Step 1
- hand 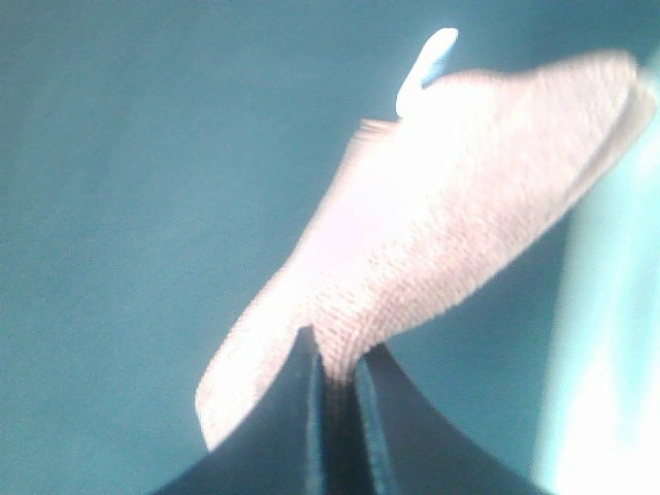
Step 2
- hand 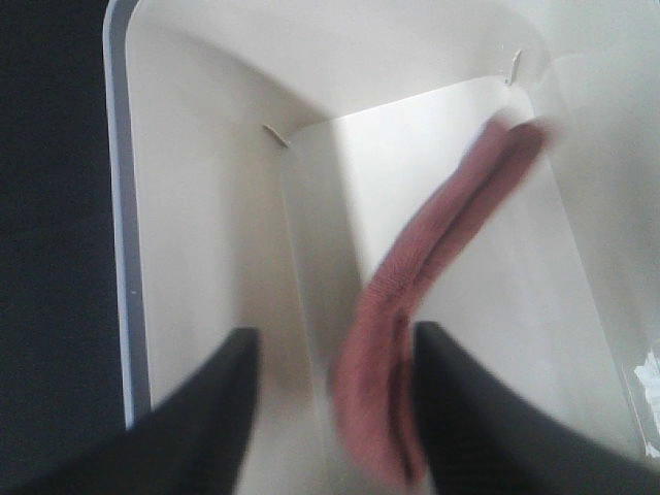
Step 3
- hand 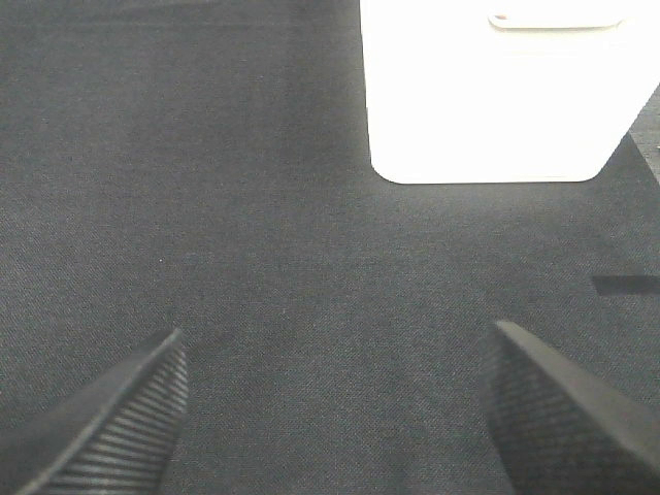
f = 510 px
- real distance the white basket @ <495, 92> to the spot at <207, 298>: 27 centimeters
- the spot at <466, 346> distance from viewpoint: 38 centimeters
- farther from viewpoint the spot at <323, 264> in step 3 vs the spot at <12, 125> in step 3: the spot at <12, 125> in step 3
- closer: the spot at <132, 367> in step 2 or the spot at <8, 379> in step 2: the spot at <132, 367> in step 2
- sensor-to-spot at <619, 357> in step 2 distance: 36 centimeters
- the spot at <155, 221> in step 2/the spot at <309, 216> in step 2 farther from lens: the spot at <309, 216> in step 2
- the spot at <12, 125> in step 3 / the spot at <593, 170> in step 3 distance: 57 centimeters
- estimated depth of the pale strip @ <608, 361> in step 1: 38 centimeters
